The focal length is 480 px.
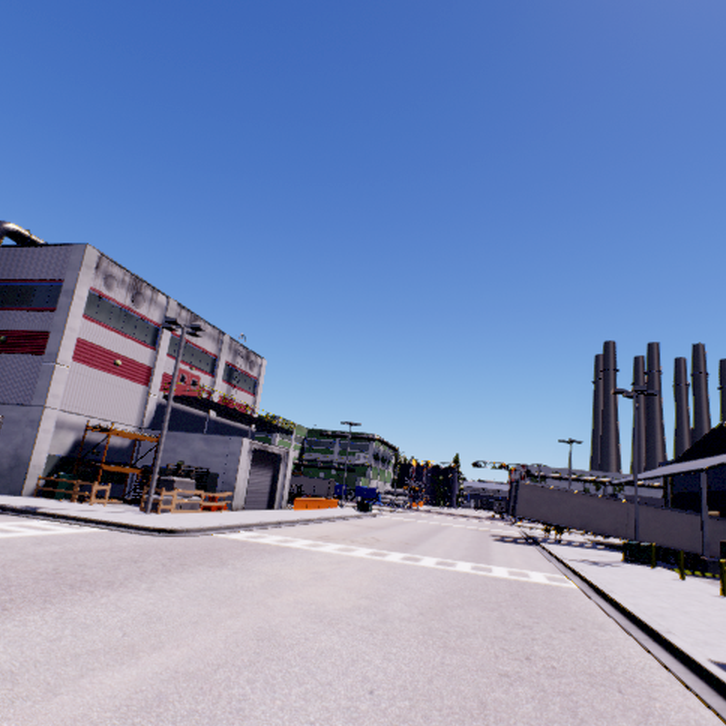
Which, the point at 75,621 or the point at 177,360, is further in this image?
the point at 177,360

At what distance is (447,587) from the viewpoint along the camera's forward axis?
13.9 m

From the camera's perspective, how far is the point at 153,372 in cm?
3546

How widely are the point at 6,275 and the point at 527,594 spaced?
3427cm

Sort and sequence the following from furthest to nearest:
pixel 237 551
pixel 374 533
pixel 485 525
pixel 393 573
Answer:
1. pixel 485 525
2. pixel 374 533
3. pixel 237 551
4. pixel 393 573

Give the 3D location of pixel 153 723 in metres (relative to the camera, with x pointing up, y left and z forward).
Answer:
(-3.66, 2.11, 4.73)

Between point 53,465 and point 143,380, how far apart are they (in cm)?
853

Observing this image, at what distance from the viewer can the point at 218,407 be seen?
38.3 m

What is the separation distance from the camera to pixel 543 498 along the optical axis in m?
35.3

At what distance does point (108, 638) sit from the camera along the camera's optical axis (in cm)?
698

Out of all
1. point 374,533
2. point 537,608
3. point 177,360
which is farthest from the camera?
point 374,533

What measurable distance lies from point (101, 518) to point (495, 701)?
1863 cm

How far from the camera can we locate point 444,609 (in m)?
11.0

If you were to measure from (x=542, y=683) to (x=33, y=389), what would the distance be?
3007 cm

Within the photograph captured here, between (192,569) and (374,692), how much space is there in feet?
26.9

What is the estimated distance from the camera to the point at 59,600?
8.59m

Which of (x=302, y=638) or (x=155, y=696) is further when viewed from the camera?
(x=302, y=638)

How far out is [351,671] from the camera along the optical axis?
664 cm

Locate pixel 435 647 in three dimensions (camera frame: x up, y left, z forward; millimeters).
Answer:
(-4974, -1269, 8115)

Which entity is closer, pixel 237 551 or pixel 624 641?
pixel 624 641

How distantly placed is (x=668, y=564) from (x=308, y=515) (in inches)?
1116

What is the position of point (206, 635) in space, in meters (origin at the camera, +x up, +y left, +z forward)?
(-4.38, 2.50, 7.54)

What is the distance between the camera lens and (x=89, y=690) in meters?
5.30
